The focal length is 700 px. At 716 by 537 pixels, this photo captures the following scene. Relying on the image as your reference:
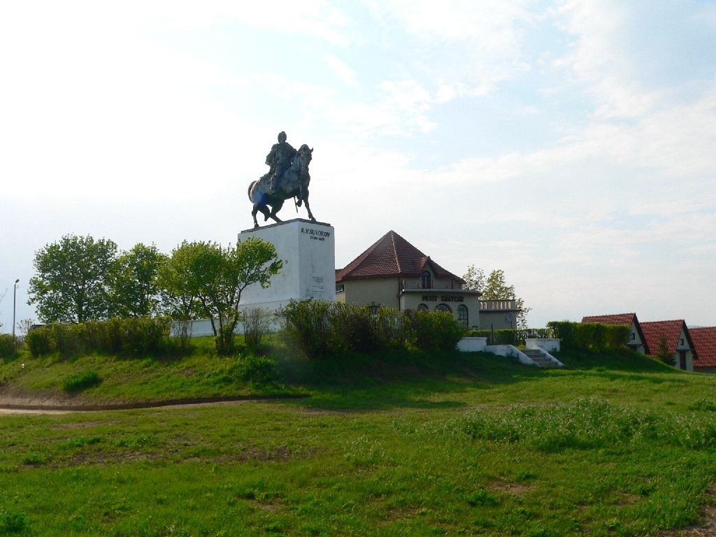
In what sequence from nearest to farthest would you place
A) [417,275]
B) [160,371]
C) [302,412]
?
[302,412]
[160,371]
[417,275]

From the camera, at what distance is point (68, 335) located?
86.6 feet

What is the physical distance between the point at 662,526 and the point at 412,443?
403 cm

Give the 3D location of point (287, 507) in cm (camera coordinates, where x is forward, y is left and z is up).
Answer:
(775, 79, -267)

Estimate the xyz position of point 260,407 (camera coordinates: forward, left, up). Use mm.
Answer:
(16328, 2289, -3258)

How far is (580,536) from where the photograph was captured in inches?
285

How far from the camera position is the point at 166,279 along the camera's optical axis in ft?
75.3

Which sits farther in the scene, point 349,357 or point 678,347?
point 678,347

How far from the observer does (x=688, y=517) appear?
7699mm

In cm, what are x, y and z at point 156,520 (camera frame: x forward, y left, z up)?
(715, 207, -259)

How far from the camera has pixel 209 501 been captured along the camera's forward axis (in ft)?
25.5

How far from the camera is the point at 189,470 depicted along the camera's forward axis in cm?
905

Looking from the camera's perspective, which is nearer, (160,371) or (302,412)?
(302,412)

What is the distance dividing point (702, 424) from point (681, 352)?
45443 millimetres

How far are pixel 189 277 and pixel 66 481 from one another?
45.9 feet

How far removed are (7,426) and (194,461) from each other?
5739 mm

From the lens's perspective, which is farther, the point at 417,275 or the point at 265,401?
the point at 417,275

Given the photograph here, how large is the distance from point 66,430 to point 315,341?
34.0ft

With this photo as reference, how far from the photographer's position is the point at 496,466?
367 inches

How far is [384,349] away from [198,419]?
11681 mm

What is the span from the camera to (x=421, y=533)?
715cm

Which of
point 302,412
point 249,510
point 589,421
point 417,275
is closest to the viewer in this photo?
point 249,510

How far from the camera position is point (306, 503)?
25.8 feet
